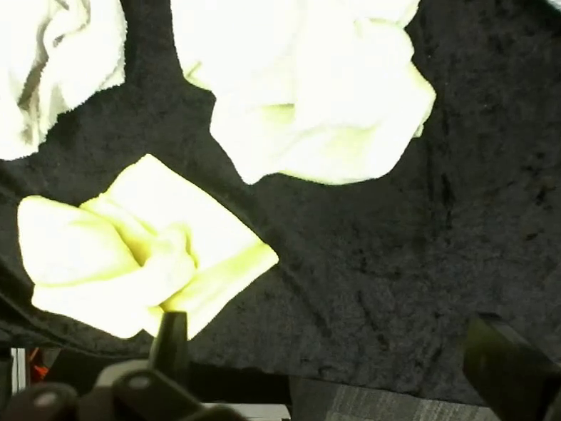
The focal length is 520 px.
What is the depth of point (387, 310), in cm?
45.5
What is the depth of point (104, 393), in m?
0.116
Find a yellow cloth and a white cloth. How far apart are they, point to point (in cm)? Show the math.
Yellow cloth: at (147, 252), depth ≈ 40.4 cm
White cloth: at (302, 65), depth ≈ 31.1 cm
Gap across the image ≈ 15.4 cm
Depth gap = 40.4 - 31.1 = 9.3 cm
Total distance = sqrt(gap across the image^2 + depth gap^2) = sqrt(15.4^2 + 9.3^2) = 18.0 cm
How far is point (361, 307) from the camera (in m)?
0.455
